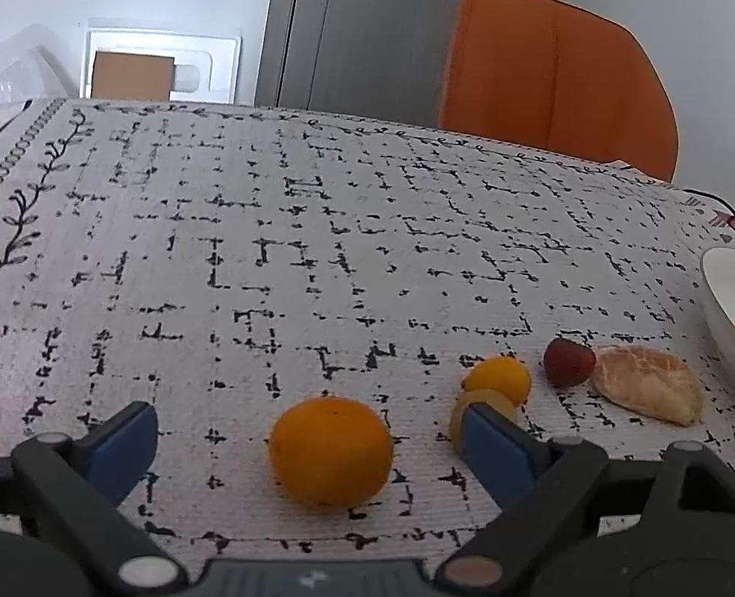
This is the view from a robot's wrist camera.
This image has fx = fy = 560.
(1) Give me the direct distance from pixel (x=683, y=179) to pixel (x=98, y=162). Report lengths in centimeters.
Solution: 126 centimeters
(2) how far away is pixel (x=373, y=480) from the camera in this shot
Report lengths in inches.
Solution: 7 inches
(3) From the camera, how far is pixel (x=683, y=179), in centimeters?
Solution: 115 centimeters
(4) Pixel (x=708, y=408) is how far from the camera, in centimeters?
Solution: 27 centimeters
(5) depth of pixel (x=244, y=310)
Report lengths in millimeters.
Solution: 237 millimeters
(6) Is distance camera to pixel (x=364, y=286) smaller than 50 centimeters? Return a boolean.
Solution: True
